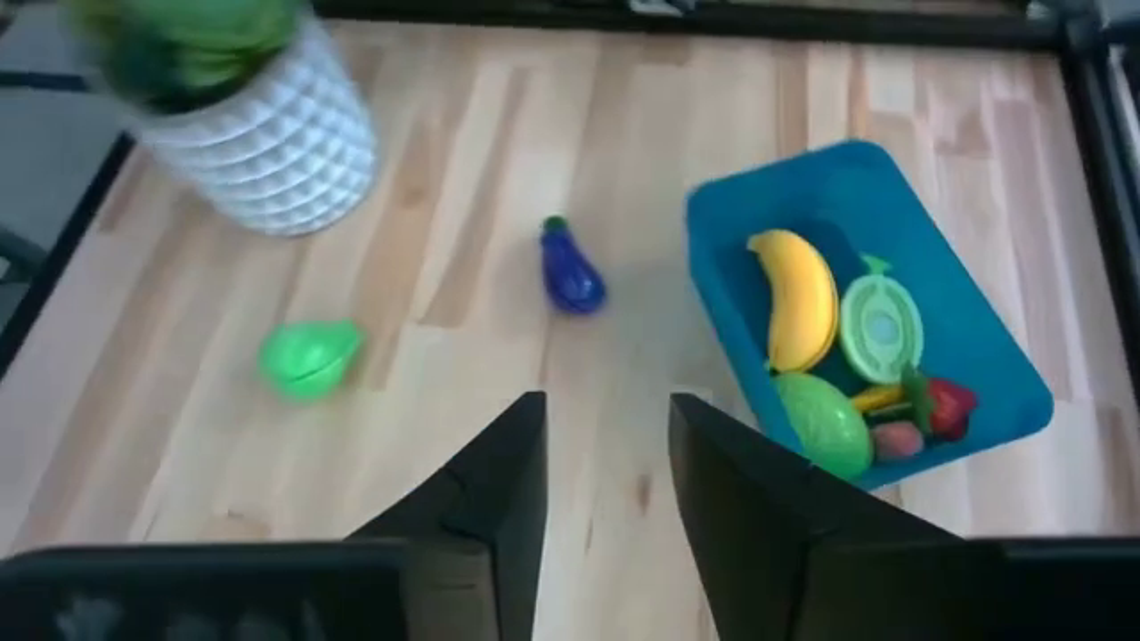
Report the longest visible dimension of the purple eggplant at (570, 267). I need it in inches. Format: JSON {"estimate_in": 2.5}
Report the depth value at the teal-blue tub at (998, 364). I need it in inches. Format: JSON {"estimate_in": 11.8}
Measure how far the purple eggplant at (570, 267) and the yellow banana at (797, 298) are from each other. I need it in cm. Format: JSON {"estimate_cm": 13.8}
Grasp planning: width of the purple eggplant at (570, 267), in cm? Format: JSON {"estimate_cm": 3.2}
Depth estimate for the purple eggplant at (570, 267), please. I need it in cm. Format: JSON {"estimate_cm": 36.7}
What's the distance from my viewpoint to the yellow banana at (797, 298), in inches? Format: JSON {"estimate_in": 13.6}
